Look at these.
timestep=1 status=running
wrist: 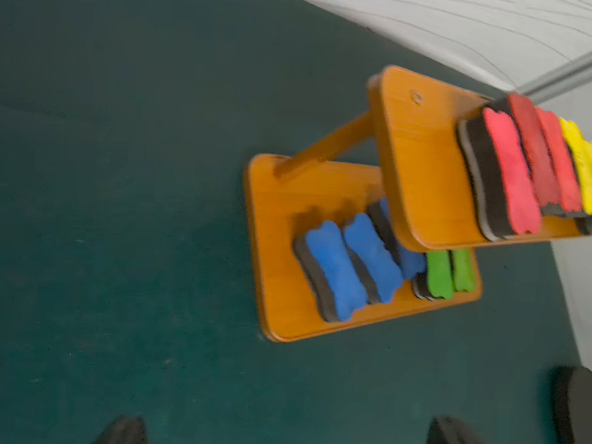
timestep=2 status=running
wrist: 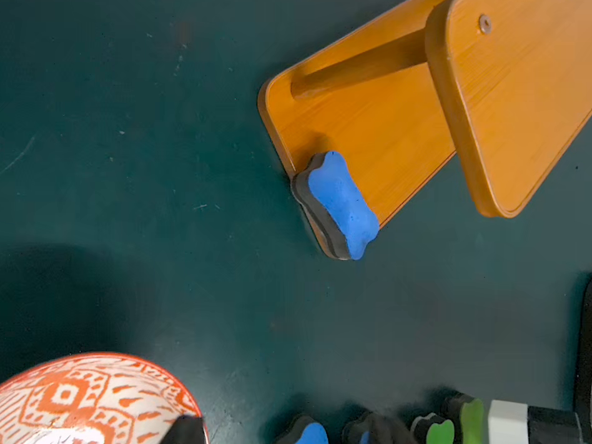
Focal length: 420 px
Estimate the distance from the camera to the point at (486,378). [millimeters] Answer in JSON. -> {"result_mm": 438}
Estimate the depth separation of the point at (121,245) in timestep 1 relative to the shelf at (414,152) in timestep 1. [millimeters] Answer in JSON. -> {"result_mm": 39}
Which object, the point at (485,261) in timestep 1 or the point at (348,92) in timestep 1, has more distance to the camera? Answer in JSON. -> {"result": "point at (485,261) in timestep 1"}
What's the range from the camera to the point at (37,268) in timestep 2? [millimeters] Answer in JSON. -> {"result_mm": 204}
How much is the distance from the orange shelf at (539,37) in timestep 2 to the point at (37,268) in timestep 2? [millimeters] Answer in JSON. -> {"result_mm": 263}
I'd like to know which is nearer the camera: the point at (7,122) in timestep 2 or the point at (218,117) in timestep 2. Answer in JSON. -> {"result": "point at (7,122) in timestep 2"}
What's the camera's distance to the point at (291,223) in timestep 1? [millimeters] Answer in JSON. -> {"result_mm": 338}
